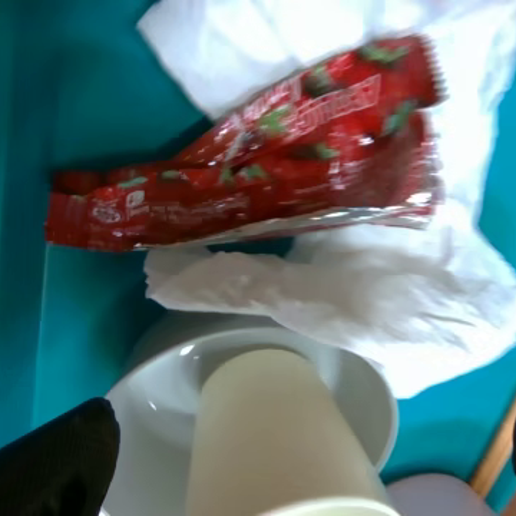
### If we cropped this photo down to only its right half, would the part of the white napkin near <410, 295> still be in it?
Yes

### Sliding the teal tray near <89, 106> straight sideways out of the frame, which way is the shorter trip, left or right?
Left

